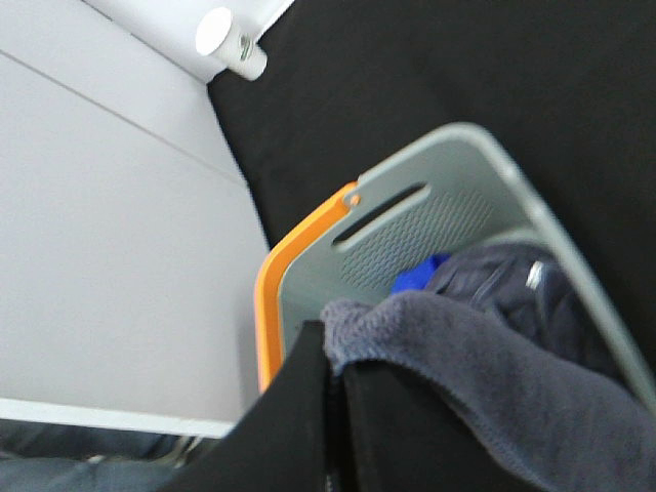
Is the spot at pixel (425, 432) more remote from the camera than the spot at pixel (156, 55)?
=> no
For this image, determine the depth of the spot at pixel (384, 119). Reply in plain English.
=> The camera is 74.1 centimeters from the spot at pixel (384, 119).
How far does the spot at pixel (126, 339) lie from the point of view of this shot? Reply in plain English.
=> About 45.9 centimeters from the camera.
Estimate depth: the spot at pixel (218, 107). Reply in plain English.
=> Roughly 106.2 centimeters.
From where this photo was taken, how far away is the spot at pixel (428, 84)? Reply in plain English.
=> Its depth is about 70.8 centimeters.
